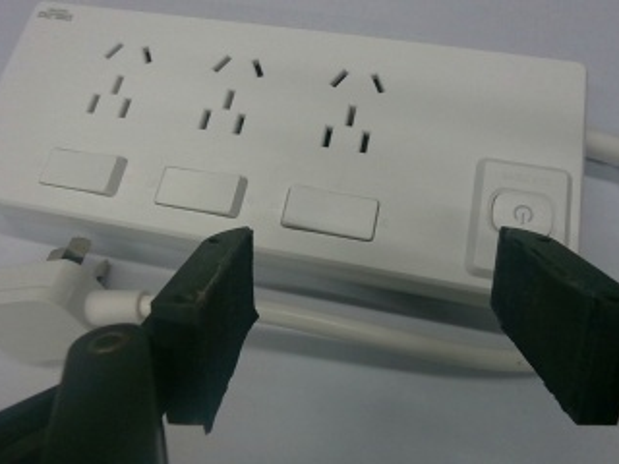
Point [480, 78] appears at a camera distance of 14.0 centimetres.
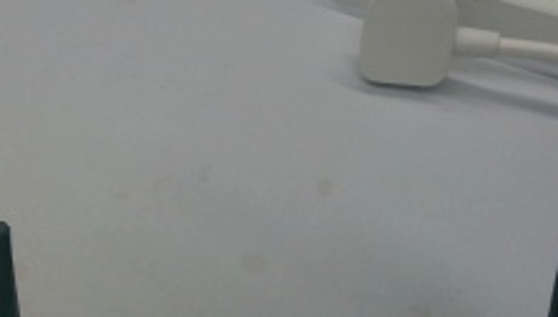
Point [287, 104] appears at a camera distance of 24.0 centimetres.
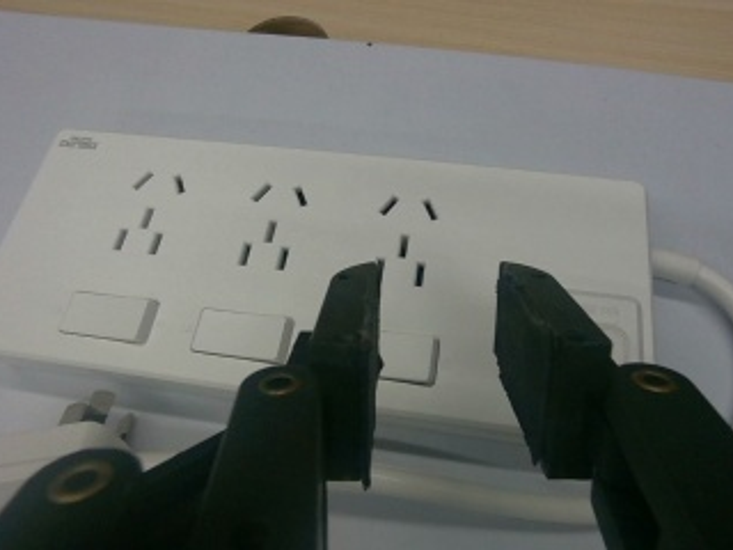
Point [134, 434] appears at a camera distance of 16.9 centimetres.
